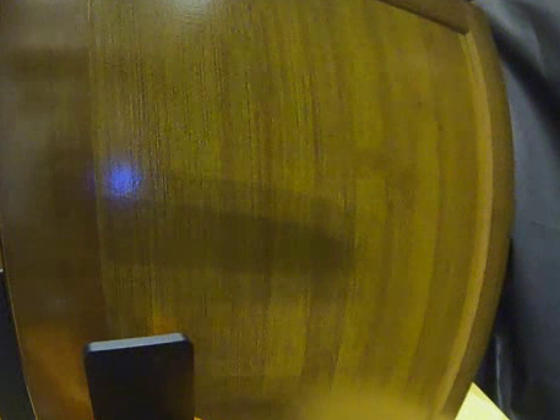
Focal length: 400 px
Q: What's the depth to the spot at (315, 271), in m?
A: The spot at (315, 271) sits about 0.171 m away.
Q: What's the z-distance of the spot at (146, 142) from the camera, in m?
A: 0.144 m or so.
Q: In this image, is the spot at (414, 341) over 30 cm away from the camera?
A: Nope.
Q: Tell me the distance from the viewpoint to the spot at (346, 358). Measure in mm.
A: I'd estimate 183 mm.
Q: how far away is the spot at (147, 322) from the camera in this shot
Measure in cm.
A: The spot at (147, 322) sits about 14.8 cm away.
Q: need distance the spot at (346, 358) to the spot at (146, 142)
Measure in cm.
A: 14.6 cm or so.
